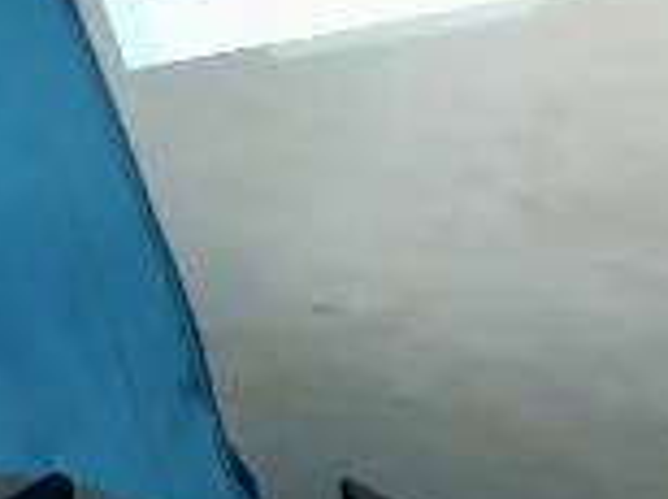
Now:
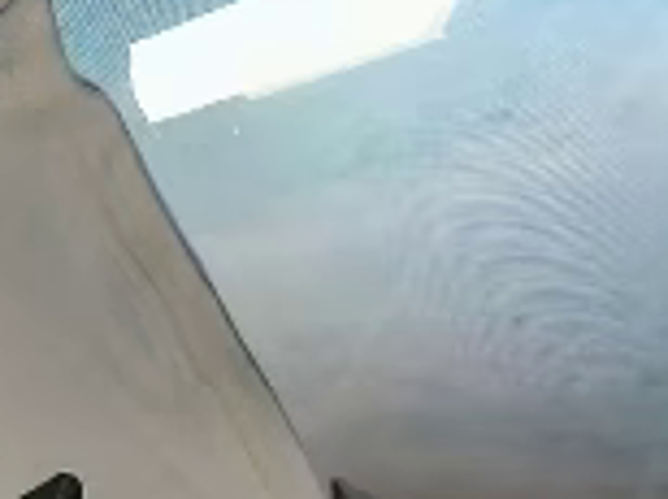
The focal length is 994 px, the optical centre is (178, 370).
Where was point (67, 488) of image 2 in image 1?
on the gripper
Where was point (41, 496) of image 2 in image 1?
on the gripper
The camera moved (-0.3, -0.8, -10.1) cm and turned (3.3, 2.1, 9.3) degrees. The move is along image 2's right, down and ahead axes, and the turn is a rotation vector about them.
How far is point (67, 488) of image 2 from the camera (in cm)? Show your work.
In image 1: it moves with the camera, so can't triangulate
Depth: about 15.8 cm
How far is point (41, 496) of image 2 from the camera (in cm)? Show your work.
In image 1: it moves with the camera, so can't triangulate
Depth: about 15.4 cm
